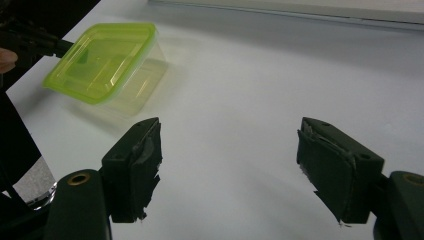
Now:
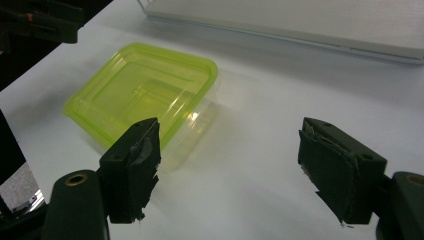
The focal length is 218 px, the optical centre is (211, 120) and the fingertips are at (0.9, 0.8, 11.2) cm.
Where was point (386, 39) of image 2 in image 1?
[400, 6]
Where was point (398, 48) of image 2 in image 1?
[413, 15]
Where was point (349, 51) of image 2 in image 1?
[359, 22]
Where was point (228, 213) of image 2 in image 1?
[231, 199]
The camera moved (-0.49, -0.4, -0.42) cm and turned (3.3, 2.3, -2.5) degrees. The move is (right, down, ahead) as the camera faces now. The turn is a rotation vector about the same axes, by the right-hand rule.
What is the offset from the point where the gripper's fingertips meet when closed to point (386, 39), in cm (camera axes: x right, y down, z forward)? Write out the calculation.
Match in image 1: (400, 6)
Lens distortion: small
Without the rotation = (400, 6) rotated by (-3.3, -2.3, 2.5) degrees = (385, 33)
Parallax in y = 33 - 39 = -6 px, too small to triangulate
Depth ~ 18.2 cm
Right of the camera ~ 14.8 cm
Down from the camera ~ -6.9 cm
From the fingertips = (right, down, depth) - fingertips = (14.8, -6.9, 18.2) - (0.9, 0.8, 11.2) = (13.9, -7.7, 7.0) cm
If I closed now, would that point be between the fingertips? no
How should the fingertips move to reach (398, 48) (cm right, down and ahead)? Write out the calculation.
Match in image 1: (413, 15)
Lens distortion: small
Without the rotation = (413, 15) rotated by (-3.3, -2.3, 2.5) degrees = (397, 42)
Parallax in y = 42 - 48 = -6 px, too small to triangulate
Depth ~ 17.6 cm
Right of the camera ~ 15.3 cm
Down from the camera ~ -5.9 cm
From the fingertips = (right, down, depth) - fingertips = (15.3, -5.9, 17.6) - (0.9, 0.8, 11.2) = (14.4, -6.7, 6.4) cm
If I closed now, would that point be between the fingertips? no
